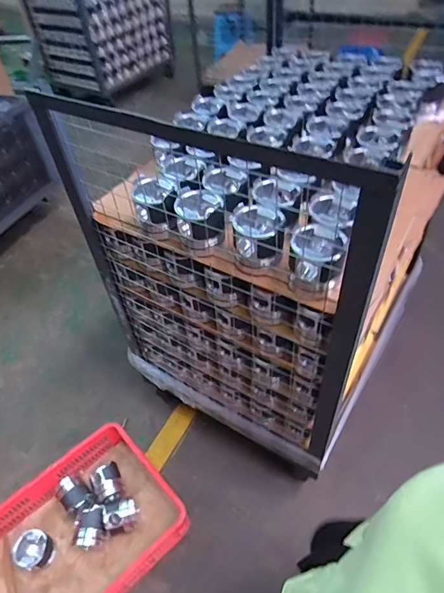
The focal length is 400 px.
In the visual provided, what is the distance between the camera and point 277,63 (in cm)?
132.7

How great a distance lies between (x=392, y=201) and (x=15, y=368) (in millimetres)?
1702

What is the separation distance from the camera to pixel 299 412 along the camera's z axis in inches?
40.00

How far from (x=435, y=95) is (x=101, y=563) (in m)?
1.728

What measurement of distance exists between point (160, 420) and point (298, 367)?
0.828 metres

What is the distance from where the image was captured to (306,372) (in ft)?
2.884

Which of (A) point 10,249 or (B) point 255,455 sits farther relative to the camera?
(A) point 10,249

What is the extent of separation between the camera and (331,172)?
520 mm

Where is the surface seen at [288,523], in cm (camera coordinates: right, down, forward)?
(21.9, 74.4, 130.2)

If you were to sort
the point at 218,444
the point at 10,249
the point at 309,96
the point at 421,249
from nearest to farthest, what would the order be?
the point at 309,96
the point at 218,444
the point at 421,249
the point at 10,249

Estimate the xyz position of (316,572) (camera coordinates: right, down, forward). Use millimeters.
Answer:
(115, 336, 484)

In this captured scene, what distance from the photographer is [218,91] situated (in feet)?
3.765

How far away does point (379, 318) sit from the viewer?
1.395m

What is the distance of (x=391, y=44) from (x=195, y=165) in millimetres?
782

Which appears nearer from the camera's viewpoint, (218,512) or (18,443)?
(218,512)

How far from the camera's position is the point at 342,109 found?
1054mm

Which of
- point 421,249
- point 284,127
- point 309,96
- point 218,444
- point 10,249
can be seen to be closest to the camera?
point 284,127

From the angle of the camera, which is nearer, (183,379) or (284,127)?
(284,127)

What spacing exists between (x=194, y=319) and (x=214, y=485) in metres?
0.702

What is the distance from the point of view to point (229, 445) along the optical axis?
142.2 centimetres

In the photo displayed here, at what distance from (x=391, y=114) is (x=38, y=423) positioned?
1.580 metres

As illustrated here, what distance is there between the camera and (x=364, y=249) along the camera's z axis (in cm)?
62.3

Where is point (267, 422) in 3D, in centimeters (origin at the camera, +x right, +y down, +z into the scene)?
(13.1, 36.1, 114.5)
